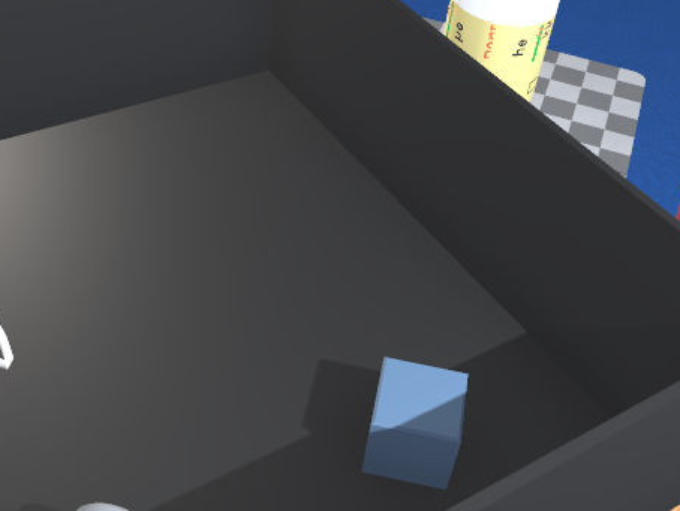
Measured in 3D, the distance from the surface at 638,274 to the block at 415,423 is 12.0 cm.
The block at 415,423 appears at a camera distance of 39.4 cm.
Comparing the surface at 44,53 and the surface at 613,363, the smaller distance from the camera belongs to the surface at 613,363.
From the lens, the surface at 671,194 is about 176.0 cm away.
